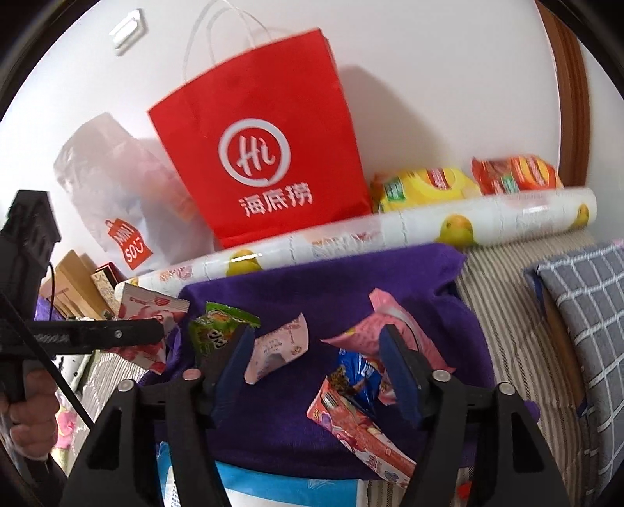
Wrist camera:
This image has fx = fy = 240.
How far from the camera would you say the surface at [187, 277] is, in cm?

Roughly 30.1 cm.

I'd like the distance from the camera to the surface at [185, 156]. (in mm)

The surface at [185, 156] sits about 245 mm away.

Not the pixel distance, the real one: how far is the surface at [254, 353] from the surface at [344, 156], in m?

~0.224 m

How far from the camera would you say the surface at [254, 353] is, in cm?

I'd estimate 21.5 cm.

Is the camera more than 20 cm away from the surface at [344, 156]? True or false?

true

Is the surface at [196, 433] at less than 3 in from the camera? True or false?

true

